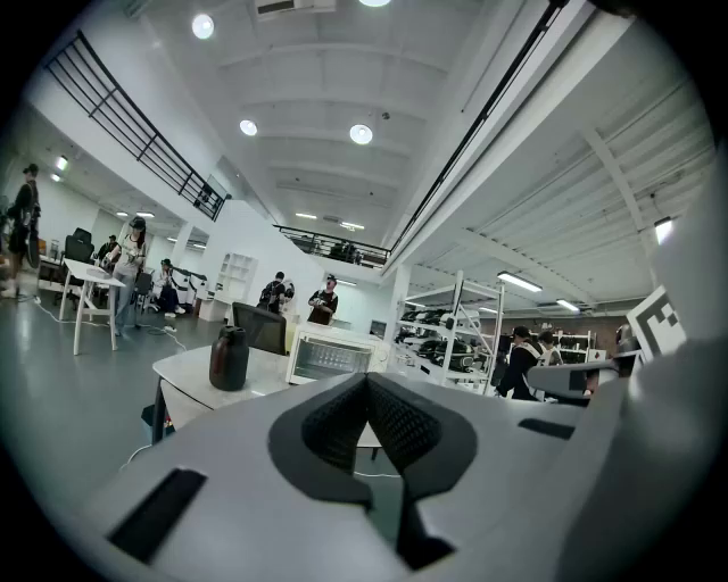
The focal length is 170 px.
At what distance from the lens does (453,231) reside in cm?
205.7

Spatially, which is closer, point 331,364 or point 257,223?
point 331,364

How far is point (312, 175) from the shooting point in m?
5.539

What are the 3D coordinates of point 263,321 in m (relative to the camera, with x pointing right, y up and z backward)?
(-0.733, -0.219, -1.131)

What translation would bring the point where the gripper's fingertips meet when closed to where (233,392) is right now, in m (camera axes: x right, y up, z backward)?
(-0.459, -0.299, -0.346)

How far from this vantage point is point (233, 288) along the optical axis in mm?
3913

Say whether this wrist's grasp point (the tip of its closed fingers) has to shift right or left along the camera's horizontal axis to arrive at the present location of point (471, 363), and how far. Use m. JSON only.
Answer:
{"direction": "right", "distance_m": 1.135}

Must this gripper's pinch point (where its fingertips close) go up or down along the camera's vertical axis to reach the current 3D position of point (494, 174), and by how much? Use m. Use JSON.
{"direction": "up", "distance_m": 1.002}

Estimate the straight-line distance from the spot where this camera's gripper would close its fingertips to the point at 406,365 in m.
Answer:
3.707

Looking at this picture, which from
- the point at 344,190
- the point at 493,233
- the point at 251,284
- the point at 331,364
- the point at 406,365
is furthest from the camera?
the point at 344,190

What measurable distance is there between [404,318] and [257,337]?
2443 mm

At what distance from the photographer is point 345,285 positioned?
20.217 feet

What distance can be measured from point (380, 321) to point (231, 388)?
593.3cm

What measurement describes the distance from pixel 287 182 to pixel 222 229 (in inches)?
134.45

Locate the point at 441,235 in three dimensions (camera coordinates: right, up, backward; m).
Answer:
(1.069, 0.764, -2.202)

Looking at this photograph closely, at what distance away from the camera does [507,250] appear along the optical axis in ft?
7.507

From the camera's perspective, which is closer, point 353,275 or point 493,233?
point 493,233

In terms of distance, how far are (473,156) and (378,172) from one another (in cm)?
476.2

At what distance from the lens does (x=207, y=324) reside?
314.8 centimetres

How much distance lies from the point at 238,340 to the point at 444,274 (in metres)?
4.630

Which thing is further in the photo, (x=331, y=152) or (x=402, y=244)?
(x=331, y=152)

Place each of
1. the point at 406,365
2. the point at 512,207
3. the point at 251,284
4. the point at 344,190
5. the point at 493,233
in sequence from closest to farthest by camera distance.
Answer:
the point at 512,207, the point at 493,233, the point at 406,365, the point at 251,284, the point at 344,190

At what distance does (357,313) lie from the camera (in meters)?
6.157

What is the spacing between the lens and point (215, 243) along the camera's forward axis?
3943mm

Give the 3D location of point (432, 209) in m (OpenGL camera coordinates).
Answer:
(0.919, 1.099, -2.105)

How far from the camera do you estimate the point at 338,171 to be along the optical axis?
525.5cm

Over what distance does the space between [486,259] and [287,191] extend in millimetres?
7430
